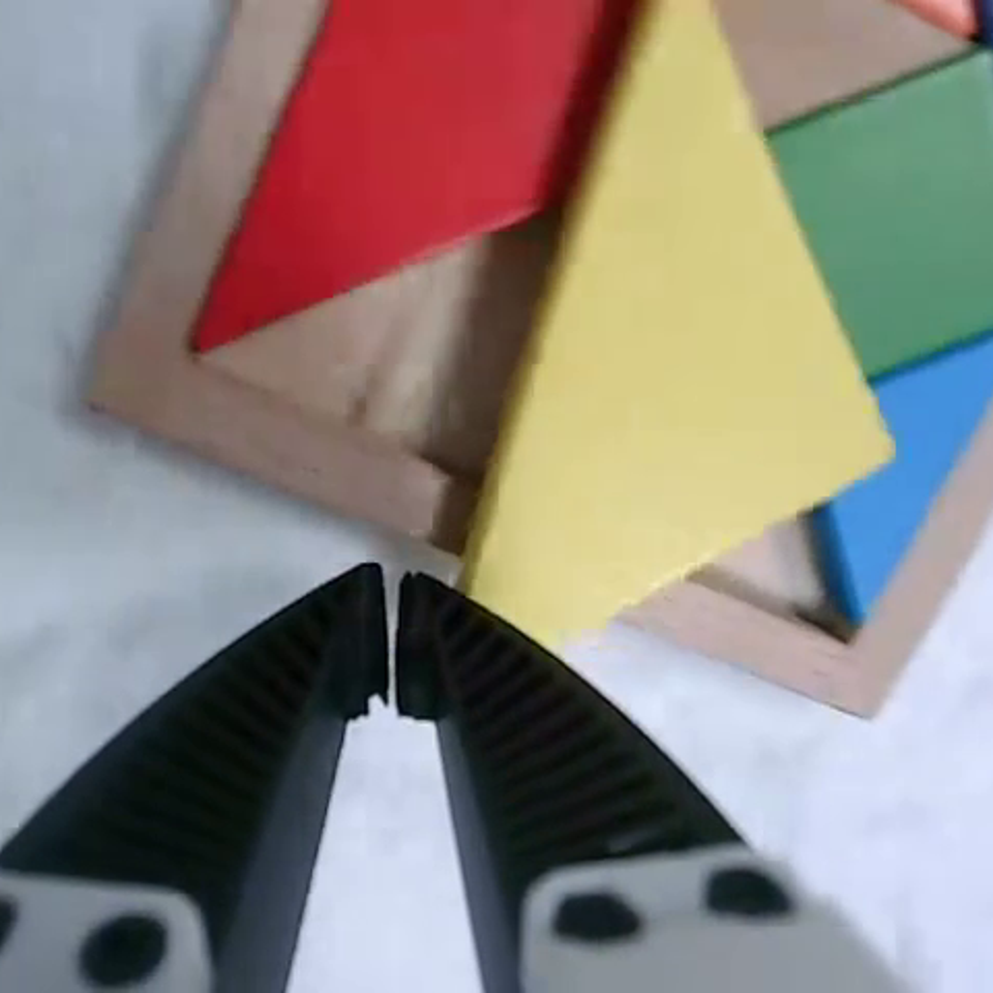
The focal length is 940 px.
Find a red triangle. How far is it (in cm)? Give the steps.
Position in the image: (394, 143)
Endpoints: (281, 119), (521, 219)
Span in pixels = √((521 - 281)² + (219 - 119)²) = 260 px
Real span ≈ 4.0 cm
Distance from the camera = focal length · real span / span in pixels = 940 · 4.0 / 260 = 14.5 cm
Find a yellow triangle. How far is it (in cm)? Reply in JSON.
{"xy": [681, 354], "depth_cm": 15.0}
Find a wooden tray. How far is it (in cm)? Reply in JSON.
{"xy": [247, 425], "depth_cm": 15.2}
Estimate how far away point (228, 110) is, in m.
0.14
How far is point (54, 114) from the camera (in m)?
0.14
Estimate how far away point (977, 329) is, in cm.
15.5
